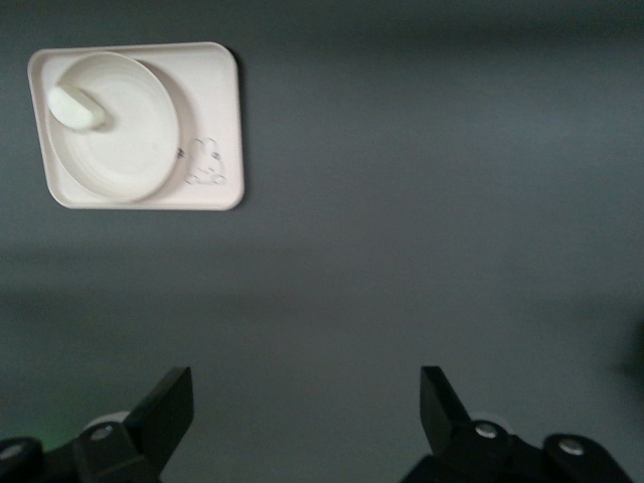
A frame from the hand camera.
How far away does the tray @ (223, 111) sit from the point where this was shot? ~0.524 meters.
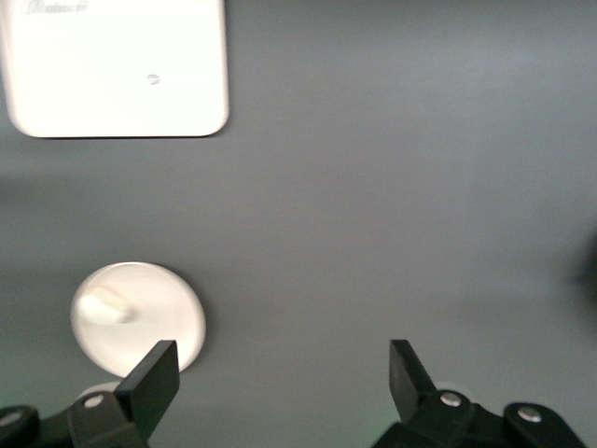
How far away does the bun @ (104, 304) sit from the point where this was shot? ~0.534 meters.
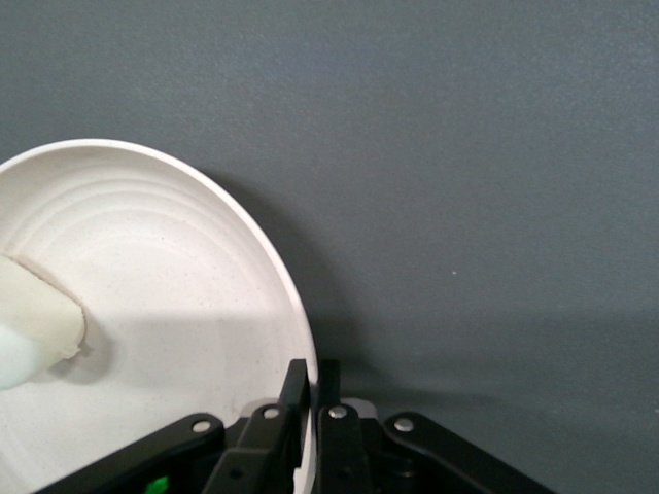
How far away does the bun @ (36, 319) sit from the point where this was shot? ~0.169 meters.
